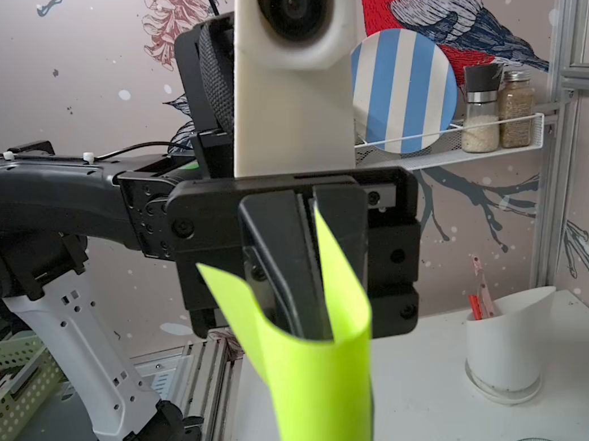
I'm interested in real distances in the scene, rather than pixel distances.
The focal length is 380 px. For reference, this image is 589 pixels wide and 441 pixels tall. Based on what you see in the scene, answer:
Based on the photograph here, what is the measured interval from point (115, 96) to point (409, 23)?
0.505 m

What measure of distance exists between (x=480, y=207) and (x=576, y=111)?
235mm

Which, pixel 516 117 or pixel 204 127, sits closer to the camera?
pixel 204 127

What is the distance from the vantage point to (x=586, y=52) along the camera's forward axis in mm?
622

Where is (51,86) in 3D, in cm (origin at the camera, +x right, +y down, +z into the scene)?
(-38.0, -19.6, 67.3)

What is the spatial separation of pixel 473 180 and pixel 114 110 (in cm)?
66.8

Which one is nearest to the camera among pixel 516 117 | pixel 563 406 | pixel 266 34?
pixel 266 34

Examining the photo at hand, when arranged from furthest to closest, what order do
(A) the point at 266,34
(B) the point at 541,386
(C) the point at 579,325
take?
(C) the point at 579,325
(B) the point at 541,386
(A) the point at 266,34

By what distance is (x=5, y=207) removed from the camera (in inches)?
14.04

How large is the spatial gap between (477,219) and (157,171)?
0.691 meters

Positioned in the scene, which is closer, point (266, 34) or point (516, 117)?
point (266, 34)

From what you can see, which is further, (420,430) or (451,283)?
(451,283)

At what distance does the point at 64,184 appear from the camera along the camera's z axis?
314 millimetres

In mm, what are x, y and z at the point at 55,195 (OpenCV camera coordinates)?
(-182, -16, 323)

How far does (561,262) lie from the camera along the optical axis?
2.504ft

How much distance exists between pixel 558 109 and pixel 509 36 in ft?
0.521

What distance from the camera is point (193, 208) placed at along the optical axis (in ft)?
0.473

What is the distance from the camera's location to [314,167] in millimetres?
158

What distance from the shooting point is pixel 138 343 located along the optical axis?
2.797 ft

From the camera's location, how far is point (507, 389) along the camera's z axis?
0.532 meters

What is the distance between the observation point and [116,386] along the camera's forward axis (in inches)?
18.31

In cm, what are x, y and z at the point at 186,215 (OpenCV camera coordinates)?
(-3.8, -0.1, 14.5)

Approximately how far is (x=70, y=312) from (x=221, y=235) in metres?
0.358
